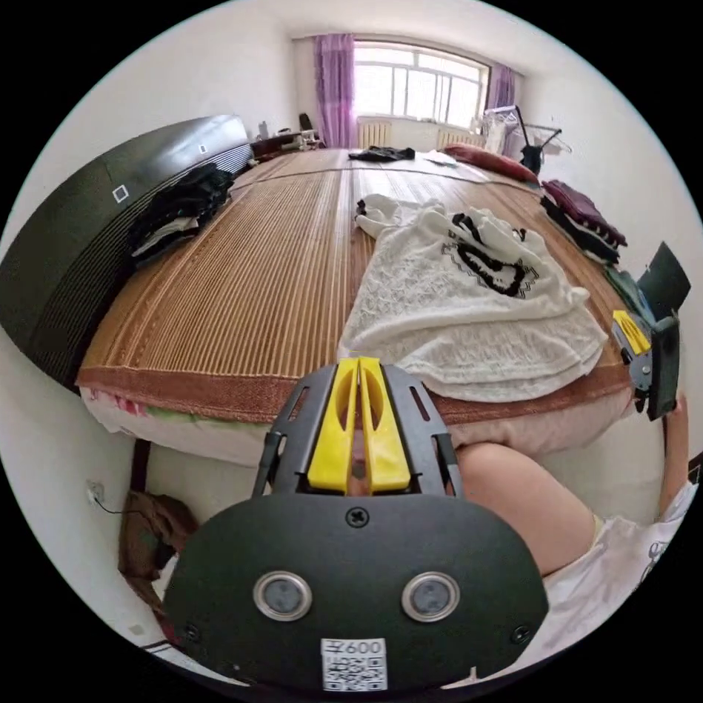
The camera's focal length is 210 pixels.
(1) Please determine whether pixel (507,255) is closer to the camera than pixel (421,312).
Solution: no
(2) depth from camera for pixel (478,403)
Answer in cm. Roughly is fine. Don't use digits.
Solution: twenty-seven centimetres
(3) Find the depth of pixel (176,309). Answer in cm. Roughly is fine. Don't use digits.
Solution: thirty-nine centimetres
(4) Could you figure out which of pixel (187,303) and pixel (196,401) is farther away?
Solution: pixel (187,303)
